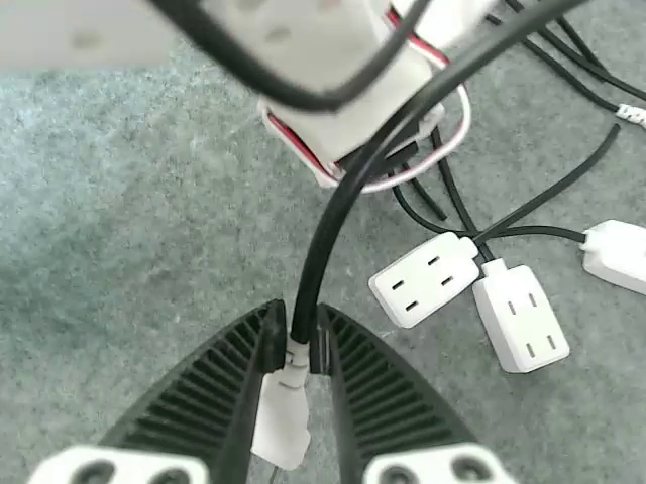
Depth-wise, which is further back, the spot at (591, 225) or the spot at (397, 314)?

The spot at (591, 225).

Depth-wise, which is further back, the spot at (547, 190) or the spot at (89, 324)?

The spot at (547, 190).

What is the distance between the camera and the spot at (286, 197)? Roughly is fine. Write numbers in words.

Twenty-four centimetres.

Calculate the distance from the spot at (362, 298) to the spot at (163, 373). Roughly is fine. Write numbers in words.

Ten centimetres.

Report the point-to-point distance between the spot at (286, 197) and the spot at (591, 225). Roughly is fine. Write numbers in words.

Seventeen centimetres.

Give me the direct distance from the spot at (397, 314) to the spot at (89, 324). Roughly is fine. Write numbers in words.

Fifteen centimetres.

